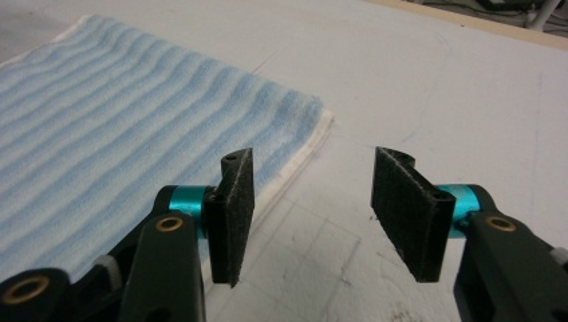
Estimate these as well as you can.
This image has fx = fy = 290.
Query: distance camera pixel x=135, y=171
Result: It's roughly 17.7cm from the lens.
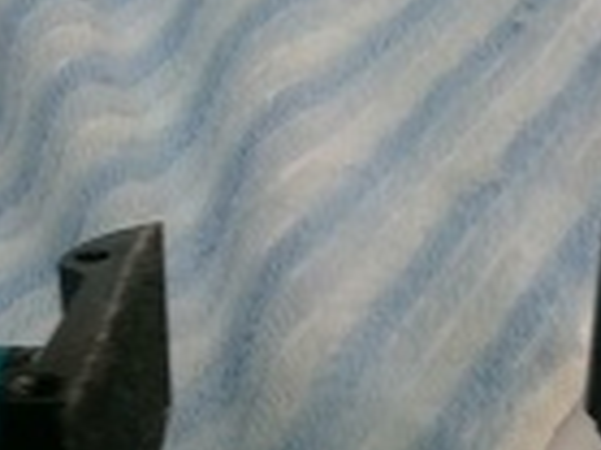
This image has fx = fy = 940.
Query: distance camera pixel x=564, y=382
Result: It's roughly 14.6cm from the lens.
